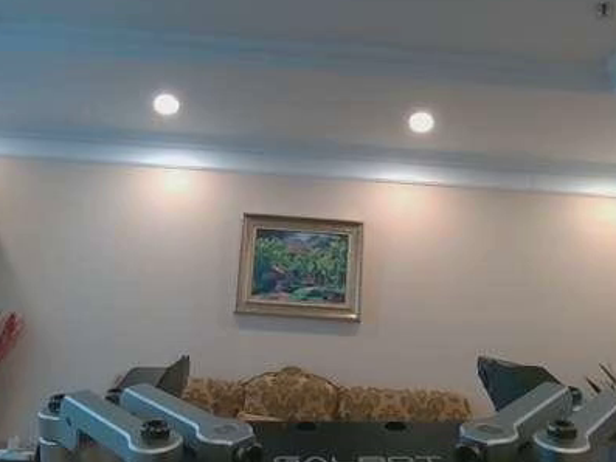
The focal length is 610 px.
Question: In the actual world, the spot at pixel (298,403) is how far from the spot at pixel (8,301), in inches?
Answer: 77.4 inches

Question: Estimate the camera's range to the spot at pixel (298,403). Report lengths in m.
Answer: 3.502 metres

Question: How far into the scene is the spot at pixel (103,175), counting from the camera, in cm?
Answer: 412.4 centimetres

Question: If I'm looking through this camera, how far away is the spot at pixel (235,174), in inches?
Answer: 164.4 inches

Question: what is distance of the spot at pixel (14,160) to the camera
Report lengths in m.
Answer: 4.120 metres

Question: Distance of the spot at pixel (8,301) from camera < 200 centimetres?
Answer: Nope

